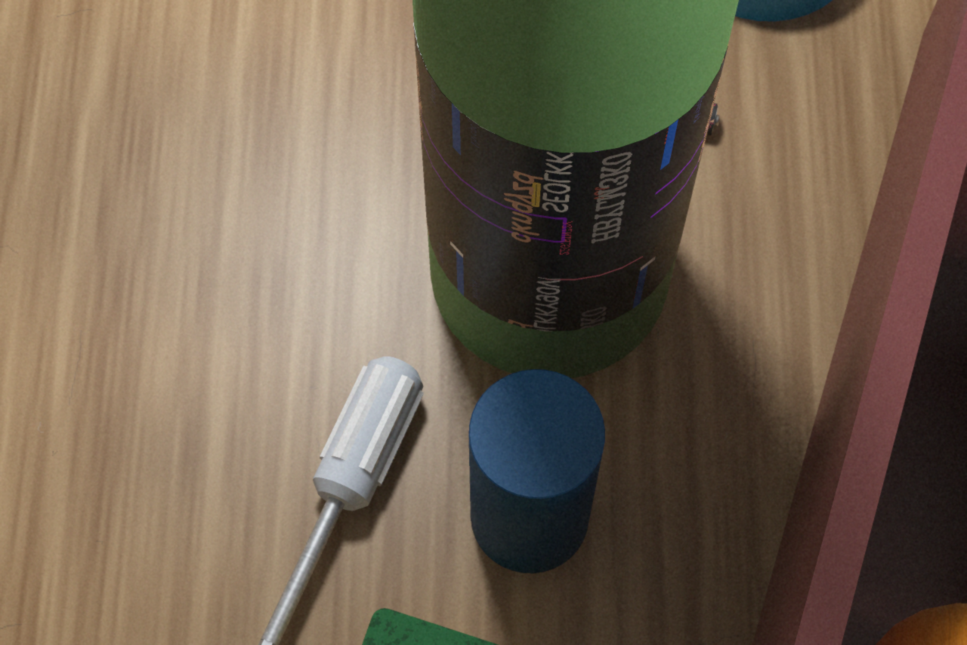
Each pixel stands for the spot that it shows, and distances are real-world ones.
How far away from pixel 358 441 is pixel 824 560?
16.5 centimetres

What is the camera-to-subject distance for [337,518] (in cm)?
52.6

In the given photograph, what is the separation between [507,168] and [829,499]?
0.110 meters

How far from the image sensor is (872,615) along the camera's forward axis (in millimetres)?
523

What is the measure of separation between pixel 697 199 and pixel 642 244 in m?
0.106

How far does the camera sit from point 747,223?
0.574 metres

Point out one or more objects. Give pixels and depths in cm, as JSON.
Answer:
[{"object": "cylinder", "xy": [533, 469], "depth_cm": 46.2}]

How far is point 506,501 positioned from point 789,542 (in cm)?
8.7

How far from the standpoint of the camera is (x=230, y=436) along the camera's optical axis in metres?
0.547

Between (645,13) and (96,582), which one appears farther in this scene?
(96,582)

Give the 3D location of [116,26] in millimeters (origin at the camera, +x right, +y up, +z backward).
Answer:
(-123, 99, -602)

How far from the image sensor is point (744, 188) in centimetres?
57.9

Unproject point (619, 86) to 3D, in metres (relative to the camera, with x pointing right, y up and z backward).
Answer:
(0.029, 0.051, -0.389)

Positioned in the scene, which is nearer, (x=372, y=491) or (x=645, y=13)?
(x=645, y=13)

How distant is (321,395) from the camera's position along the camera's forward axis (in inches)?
21.74

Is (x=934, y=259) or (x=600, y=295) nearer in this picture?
(x=934, y=259)

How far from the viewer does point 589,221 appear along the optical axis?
450 millimetres

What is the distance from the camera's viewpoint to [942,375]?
21.71 inches
